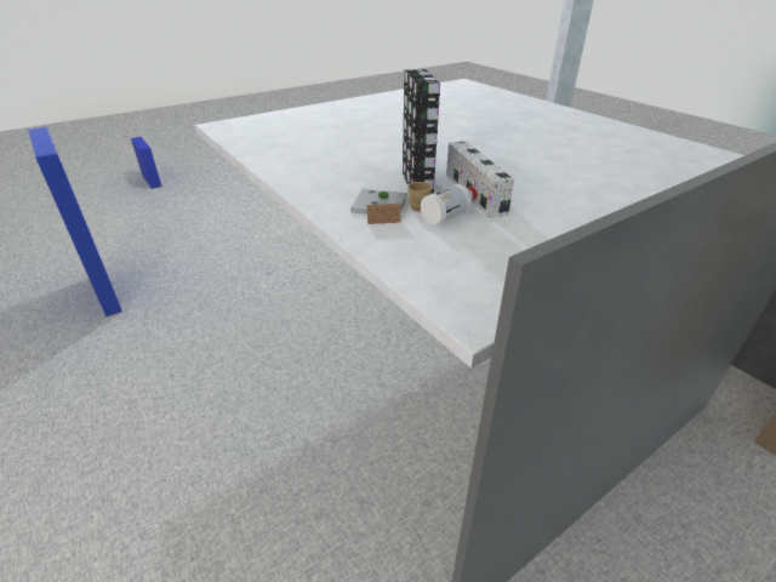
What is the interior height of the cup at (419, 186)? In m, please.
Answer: 0.05 m.
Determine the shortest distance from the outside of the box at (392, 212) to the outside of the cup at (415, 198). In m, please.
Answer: 0.04 m.
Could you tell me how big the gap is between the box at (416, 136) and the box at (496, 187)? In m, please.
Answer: 0.06 m.
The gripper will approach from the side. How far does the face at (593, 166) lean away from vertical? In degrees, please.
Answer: 90°.
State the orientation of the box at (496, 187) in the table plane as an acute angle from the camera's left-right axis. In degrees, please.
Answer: 74°.
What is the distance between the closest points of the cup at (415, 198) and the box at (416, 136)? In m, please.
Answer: 0.03 m.
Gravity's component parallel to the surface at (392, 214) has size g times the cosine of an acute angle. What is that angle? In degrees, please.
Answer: 0°.
